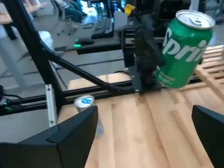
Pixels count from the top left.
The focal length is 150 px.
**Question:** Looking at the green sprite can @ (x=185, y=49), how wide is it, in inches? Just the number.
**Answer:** 2.5

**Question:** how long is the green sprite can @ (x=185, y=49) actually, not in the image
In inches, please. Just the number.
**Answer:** 5.2

